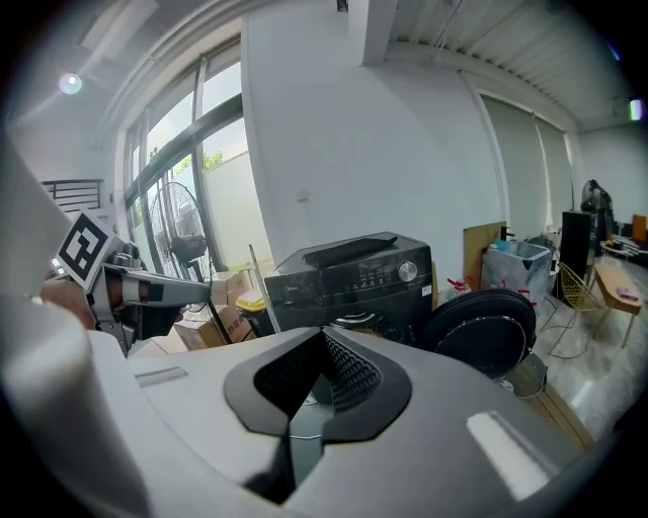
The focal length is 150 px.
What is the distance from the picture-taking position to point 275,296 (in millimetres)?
529

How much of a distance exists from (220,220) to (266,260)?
818 millimetres

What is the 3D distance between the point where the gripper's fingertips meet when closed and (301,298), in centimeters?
42.0

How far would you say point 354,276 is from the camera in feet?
1.528

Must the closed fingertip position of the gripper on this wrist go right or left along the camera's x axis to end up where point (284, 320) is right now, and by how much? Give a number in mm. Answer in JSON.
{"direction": "left", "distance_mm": 141}

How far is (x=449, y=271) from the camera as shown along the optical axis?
1.142 meters

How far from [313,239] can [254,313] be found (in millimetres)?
705

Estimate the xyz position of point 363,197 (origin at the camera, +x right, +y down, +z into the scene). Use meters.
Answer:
(0.312, -0.447, 1.099)

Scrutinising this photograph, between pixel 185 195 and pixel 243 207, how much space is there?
0.980m

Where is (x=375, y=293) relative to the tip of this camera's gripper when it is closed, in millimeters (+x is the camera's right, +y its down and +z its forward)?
(175, 68, 365)

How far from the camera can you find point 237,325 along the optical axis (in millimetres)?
1268

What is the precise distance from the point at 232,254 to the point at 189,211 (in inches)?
33.78

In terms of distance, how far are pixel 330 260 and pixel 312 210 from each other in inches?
30.56

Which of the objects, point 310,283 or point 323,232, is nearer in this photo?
point 310,283

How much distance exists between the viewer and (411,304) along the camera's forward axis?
0.477m

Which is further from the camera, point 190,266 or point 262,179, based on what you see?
point 262,179

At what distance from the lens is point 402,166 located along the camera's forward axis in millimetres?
1003

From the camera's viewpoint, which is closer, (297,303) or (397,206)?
(297,303)

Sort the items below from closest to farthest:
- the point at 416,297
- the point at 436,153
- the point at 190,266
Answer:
the point at 416,297 < the point at 190,266 < the point at 436,153

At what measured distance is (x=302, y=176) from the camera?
1.113m

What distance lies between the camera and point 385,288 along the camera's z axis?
0.466 m

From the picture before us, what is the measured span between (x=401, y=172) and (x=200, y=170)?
7.387 feet

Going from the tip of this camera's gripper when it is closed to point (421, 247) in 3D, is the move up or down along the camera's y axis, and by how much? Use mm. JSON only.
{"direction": "up", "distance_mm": 82}

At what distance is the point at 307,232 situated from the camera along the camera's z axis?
1.213m

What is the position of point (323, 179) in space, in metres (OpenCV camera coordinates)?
(0.004, -0.591, 1.101)

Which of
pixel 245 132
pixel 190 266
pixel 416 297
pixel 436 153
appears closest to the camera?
pixel 416 297

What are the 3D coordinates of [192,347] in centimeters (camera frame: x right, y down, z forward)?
(-122.1, 85.8, 104.9)
